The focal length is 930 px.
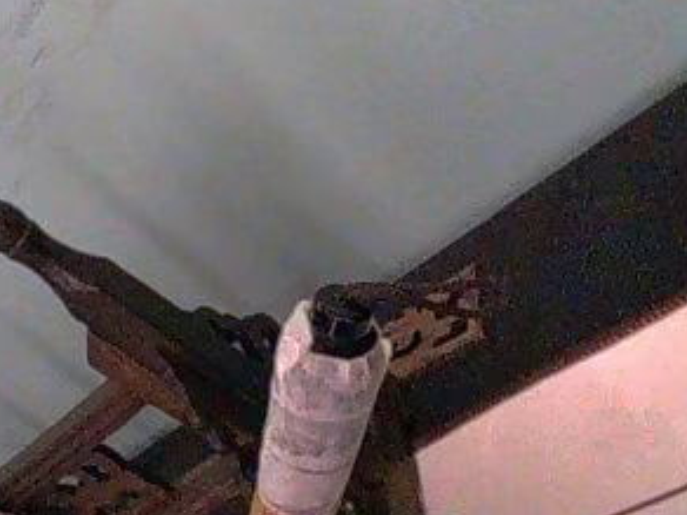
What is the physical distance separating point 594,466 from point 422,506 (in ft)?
0.20

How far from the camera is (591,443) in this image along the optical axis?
273mm

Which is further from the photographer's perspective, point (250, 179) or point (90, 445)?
point (250, 179)

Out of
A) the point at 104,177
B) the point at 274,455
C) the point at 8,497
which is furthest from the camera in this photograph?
the point at 104,177

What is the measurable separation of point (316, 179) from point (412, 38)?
0.07 m

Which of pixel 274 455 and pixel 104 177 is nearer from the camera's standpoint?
pixel 274 455

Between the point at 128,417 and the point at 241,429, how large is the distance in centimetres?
3.9

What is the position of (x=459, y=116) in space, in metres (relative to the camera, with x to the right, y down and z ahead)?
(0.041, -0.052, 0.349)

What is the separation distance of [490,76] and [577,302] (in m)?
0.09

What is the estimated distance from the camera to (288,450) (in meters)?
0.13

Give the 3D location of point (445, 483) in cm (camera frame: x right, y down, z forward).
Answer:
(3.2, 7.2, 30.4)

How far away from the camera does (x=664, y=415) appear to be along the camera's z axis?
0.26 meters

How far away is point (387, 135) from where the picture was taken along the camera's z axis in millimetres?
353

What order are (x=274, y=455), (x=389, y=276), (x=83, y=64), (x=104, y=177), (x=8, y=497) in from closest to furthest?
(x=274, y=455) < (x=8, y=497) < (x=83, y=64) < (x=104, y=177) < (x=389, y=276)

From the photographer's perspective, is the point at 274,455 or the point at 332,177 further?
the point at 332,177

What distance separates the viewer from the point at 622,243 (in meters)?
0.31

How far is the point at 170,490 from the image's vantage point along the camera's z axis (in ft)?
0.99

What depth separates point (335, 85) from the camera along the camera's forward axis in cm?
33.9

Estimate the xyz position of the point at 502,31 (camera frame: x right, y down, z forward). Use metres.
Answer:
(0.053, -0.077, 0.327)

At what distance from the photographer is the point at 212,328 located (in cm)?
28.0

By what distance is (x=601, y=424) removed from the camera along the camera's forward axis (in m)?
0.28

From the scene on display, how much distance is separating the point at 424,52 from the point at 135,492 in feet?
0.59

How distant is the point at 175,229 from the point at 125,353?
0.13 m
